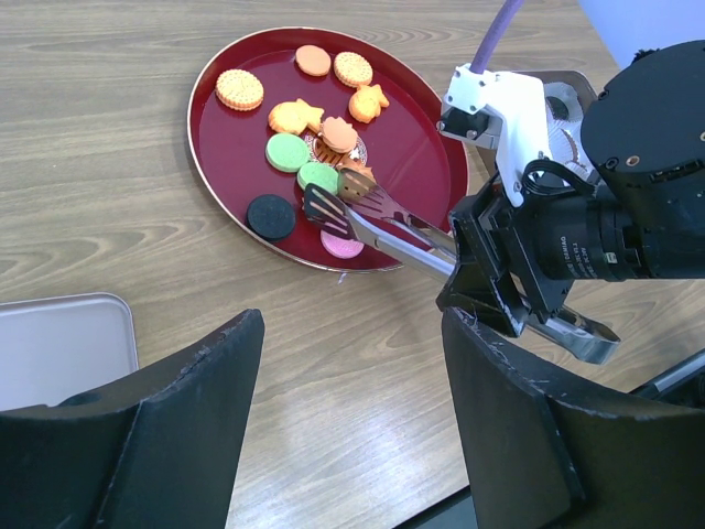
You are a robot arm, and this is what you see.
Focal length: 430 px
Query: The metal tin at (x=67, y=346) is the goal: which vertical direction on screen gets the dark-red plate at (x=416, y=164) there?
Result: down
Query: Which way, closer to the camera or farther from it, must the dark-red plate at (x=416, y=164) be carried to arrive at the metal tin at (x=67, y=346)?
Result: closer
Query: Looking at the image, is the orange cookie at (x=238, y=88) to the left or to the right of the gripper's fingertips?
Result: left
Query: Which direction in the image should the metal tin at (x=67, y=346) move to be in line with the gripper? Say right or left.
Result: right
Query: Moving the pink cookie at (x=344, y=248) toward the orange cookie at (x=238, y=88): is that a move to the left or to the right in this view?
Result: left
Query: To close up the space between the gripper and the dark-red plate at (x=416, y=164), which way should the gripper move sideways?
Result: right
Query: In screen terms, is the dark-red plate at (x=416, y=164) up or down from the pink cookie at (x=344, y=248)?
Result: up
